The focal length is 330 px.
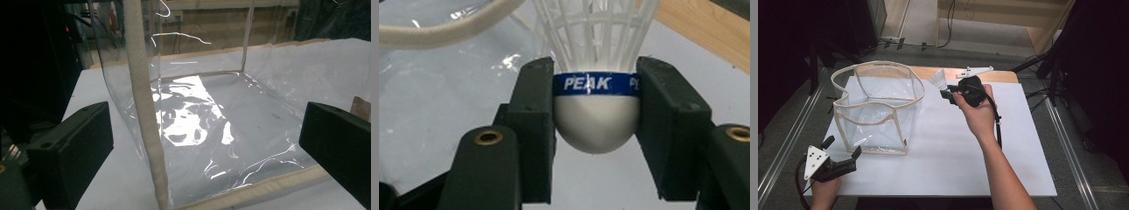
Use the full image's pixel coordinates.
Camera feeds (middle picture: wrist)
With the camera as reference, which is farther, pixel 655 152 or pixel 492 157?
pixel 655 152

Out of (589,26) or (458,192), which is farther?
(589,26)

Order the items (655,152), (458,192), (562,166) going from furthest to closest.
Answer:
1. (562,166)
2. (655,152)
3. (458,192)

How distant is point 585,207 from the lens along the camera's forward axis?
291 millimetres

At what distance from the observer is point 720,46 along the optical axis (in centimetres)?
40.3

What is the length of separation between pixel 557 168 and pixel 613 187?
5.5 centimetres

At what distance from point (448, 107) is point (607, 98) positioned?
29.6 centimetres

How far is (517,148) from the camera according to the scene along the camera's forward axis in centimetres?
7.2

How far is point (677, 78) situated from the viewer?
0.093 metres

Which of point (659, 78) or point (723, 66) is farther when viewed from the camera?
point (723, 66)

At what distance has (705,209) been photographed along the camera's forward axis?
7.6 centimetres

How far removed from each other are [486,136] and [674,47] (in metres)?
0.349

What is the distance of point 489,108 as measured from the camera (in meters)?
0.352

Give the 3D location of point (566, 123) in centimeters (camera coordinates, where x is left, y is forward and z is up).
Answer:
(-0.1, 9.9, -0.6)

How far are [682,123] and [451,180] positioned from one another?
2.04 inches

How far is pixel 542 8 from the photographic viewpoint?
99 millimetres

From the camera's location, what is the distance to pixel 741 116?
330 mm

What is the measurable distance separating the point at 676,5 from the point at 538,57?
0.688ft

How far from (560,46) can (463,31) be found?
51mm

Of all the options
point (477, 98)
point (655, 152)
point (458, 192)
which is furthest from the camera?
point (477, 98)

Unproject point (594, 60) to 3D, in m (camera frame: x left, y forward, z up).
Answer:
(-0.009, 0.099, 0.014)

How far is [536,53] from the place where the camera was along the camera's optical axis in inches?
15.43

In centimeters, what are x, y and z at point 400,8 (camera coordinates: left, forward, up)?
(22.3, 45.1, 13.2)
